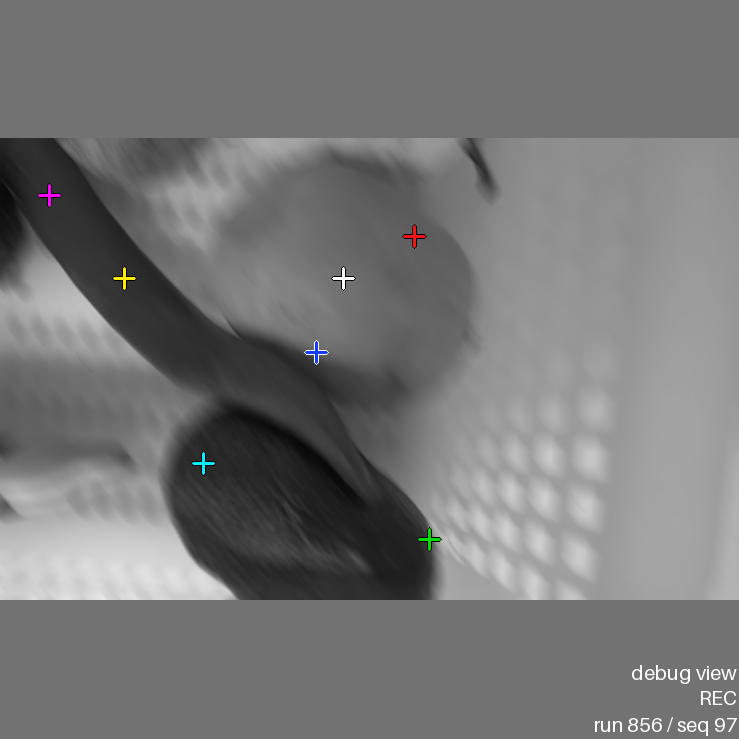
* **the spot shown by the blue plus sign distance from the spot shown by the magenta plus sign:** 111 mm
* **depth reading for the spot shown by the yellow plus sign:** 162 mm
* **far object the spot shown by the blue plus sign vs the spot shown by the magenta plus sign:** the spot shown by the magenta plus sign
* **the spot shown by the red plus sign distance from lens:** 145 mm
